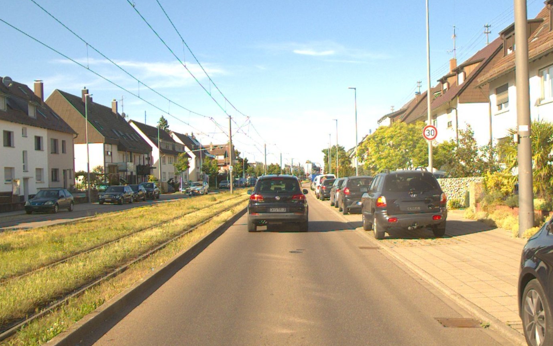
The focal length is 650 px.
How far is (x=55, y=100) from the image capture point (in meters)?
80.2

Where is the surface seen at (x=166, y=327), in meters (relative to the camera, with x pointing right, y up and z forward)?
(-1.16, -1.56, 6.91)

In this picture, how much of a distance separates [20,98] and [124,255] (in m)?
51.2

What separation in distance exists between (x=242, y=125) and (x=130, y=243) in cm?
4610

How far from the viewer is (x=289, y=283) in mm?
9933

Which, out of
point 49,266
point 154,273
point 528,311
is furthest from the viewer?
point 49,266

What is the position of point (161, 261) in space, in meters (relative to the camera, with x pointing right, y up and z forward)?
(-2.10, -1.54, 11.96)

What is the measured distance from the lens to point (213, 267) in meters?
11.8

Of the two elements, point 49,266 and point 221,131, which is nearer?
point 49,266

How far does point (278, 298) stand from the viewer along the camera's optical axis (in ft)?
28.5

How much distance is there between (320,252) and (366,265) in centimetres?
237

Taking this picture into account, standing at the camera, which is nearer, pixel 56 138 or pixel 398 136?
pixel 398 136

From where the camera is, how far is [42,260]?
12738 millimetres

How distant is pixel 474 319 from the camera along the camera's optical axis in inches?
294

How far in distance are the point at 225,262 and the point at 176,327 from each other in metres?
5.67

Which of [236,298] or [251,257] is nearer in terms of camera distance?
[236,298]

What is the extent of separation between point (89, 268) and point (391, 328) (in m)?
5.99

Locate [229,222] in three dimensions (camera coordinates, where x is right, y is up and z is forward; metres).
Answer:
(-1.65, -1.65, 22.72)

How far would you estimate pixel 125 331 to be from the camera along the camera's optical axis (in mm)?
6801

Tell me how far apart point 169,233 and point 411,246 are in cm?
704

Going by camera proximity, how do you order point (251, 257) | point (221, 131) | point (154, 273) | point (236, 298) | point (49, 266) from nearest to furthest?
point (236, 298) → point (154, 273) → point (49, 266) → point (251, 257) → point (221, 131)

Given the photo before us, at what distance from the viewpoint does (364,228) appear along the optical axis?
20.2 meters

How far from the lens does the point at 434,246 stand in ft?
47.2
